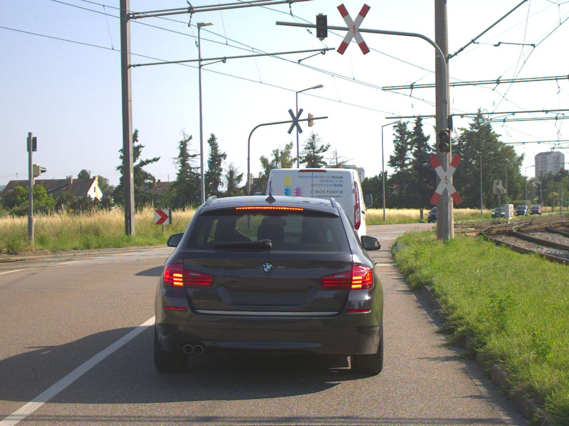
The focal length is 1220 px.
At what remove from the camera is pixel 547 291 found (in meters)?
14.4

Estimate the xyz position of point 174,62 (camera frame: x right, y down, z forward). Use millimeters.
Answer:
(-3535, -4807, 39175)

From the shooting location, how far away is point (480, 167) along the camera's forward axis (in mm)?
29724

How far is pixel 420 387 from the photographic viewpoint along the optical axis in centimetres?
939

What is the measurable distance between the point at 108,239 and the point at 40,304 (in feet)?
69.2

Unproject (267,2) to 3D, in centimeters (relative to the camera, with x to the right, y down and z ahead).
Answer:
(-54, -651, 3781)

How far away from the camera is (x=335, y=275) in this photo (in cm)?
908

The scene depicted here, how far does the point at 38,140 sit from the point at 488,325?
24.0 meters

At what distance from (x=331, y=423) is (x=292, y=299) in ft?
3.29

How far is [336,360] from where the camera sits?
9863 mm

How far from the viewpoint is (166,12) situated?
39.4 meters

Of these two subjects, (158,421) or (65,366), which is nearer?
(158,421)

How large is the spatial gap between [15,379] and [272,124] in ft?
166

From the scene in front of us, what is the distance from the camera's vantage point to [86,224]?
40617mm

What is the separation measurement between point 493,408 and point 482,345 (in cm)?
238

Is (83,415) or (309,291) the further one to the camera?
(309,291)

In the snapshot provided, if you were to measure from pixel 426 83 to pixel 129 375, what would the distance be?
174 ft

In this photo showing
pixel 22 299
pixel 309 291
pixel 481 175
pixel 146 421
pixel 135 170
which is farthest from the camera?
pixel 135 170

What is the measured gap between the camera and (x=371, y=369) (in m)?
9.66

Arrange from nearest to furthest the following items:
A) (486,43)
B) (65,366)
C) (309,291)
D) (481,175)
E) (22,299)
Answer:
(309,291), (65,366), (22,299), (481,175), (486,43)

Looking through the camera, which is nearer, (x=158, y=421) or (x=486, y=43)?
(x=158, y=421)

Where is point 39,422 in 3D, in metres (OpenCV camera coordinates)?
(-1.61, 1.37, 8.00)

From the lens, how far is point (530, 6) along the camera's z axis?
33269 millimetres
